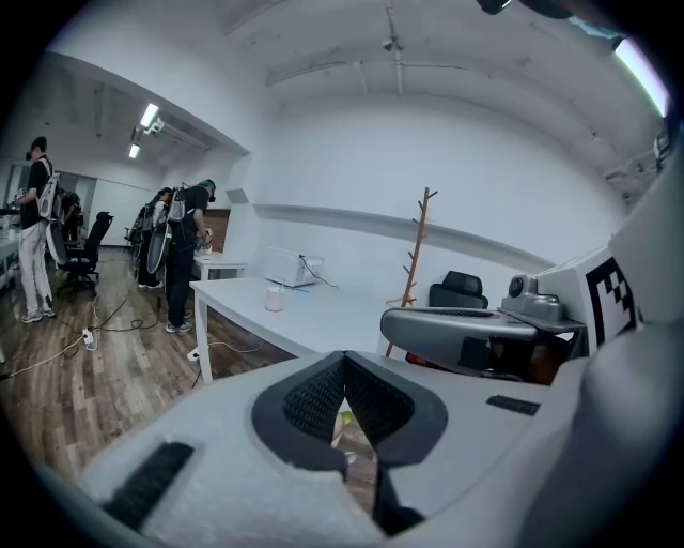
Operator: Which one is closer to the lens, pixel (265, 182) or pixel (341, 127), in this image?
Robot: Pixel (341, 127)
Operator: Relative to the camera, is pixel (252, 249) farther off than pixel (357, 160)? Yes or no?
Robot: Yes
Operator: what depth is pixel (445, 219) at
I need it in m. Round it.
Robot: 1.2 metres
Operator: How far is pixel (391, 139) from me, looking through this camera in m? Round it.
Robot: 1.3 metres
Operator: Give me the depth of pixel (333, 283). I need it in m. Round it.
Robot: 1.6 metres
